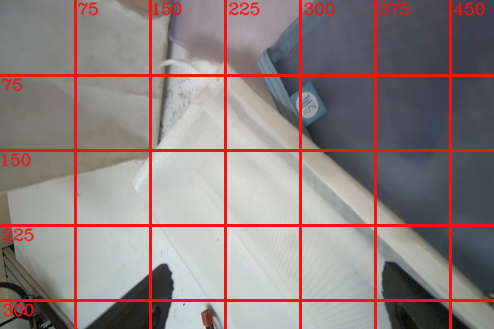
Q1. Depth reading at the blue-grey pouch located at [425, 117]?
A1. approximately 4.6 in

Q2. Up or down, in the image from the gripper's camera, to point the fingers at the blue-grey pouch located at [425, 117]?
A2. up

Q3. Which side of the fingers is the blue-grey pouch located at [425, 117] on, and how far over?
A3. 3.3 in to the right

